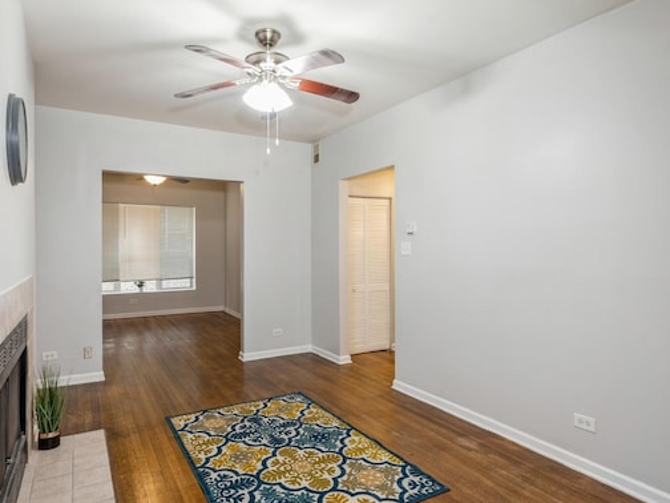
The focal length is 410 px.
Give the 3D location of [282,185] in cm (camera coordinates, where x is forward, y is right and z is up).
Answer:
(530, -69, 86)

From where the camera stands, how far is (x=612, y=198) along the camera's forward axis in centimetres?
255

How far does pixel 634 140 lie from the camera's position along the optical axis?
2451 millimetres

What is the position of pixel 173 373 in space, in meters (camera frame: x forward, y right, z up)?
(4.46, -1.79, -1.34)

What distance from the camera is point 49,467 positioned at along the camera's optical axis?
232 centimetres

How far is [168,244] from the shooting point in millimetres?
8171

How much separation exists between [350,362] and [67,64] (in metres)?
4.07

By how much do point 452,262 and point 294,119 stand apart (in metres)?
2.25

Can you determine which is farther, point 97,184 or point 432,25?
point 97,184

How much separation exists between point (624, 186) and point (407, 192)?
1.80 meters

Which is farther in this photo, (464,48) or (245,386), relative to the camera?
(245,386)

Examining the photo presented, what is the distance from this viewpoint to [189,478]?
8.10 ft

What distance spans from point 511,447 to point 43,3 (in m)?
4.07

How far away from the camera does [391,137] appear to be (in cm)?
417

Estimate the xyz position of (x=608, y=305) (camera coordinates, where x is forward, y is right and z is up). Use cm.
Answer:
(259, 163, -32)

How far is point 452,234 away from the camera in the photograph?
3563 mm

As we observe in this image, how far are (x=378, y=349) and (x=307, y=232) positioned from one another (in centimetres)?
183

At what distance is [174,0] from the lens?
2238 millimetres

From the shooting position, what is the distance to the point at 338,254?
498 cm

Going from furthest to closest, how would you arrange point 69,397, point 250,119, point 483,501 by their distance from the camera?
point 250,119 > point 69,397 > point 483,501

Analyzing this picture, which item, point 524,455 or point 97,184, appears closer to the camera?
point 524,455

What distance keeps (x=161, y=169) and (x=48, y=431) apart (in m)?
2.82

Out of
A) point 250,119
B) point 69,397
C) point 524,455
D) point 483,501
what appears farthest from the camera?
point 250,119
